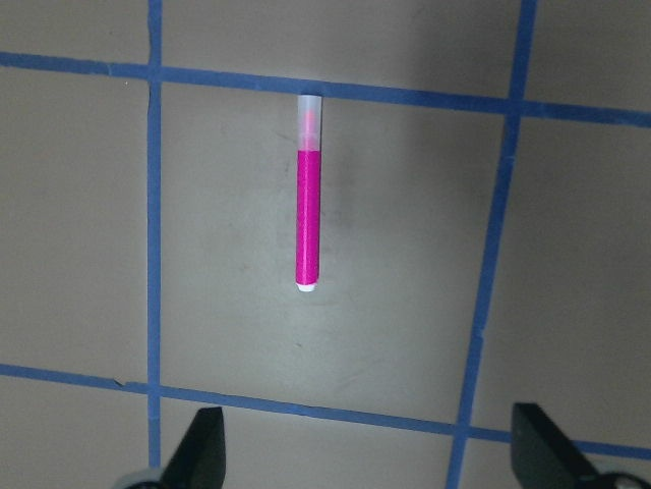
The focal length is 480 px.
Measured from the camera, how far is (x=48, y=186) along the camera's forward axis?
1.152ft

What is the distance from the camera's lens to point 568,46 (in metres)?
0.298

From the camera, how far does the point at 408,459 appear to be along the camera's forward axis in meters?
0.391

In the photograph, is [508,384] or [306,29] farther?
[508,384]

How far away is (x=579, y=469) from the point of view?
103mm

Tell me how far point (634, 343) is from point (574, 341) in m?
0.044

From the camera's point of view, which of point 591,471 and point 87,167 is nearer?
point 591,471

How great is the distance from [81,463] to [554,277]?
426 millimetres

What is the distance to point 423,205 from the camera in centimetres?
33.4

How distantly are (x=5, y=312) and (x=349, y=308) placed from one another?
0.913 ft

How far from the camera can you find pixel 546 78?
30.4cm

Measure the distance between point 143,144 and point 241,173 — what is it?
72 millimetres

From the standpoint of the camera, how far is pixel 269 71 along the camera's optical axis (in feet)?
1.039

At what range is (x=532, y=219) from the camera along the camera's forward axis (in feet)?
1.087

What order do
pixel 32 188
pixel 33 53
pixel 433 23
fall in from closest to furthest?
pixel 433 23
pixel 33 53
pixel 32 188

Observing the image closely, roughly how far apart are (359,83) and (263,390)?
0.247 meters

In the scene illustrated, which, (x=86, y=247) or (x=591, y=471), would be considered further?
(x=86, y=247)

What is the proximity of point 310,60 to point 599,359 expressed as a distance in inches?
11.87

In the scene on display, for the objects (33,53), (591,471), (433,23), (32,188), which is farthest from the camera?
(32,188)

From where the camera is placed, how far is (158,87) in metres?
0.325

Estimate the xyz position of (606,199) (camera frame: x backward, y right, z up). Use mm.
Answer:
(-323, 186, 30)

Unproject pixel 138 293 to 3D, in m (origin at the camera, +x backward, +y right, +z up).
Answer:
(-0.370, -0.152, -0.039)

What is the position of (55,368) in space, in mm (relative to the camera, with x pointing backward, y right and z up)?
(-394, -231, -104)
